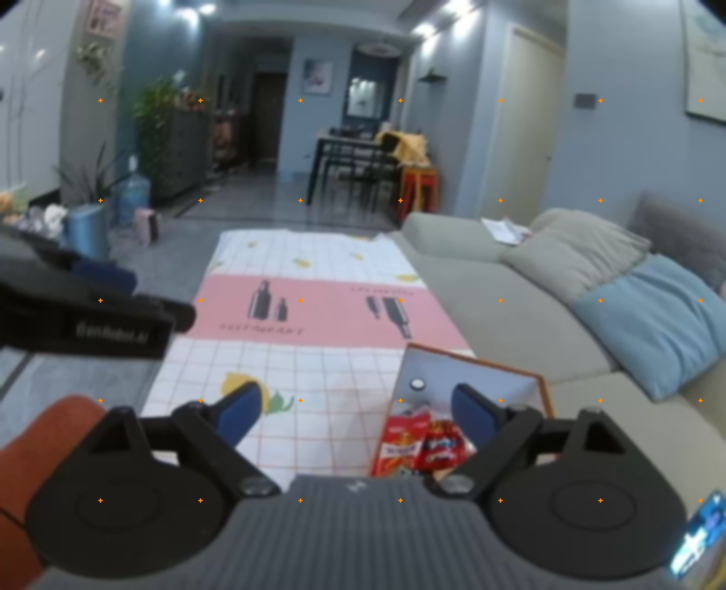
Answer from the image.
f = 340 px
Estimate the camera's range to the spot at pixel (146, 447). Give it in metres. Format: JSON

{"value_m": 0.06}

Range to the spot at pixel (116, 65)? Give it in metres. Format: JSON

{"value_m": 1.55}

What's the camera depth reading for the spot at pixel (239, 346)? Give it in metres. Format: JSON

{"value_m": 0.59}

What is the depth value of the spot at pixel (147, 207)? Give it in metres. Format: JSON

{"value_m": 2.31}

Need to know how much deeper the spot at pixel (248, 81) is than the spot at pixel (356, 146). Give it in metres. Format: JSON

{"value_m": 1.33}

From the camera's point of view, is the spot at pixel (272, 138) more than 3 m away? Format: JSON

{"value": true}

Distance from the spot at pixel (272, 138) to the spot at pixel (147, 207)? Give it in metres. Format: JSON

{"value_m": 3.49}

